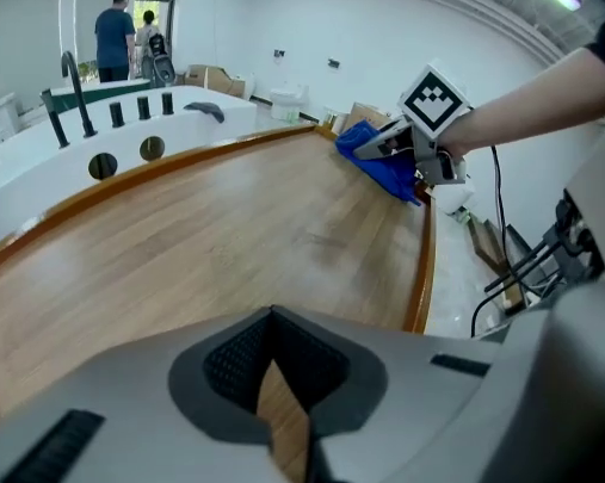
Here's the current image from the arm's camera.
camera proximity pixel (425,251) vs pixel (185,134): Pixel (425,251).
pixel (339,332) distance from the cloth near (394,175): 28cm.
depth at the cloth near (394,175): 28cm.
pixel (244,180) depth from viewpoint: 19cm.
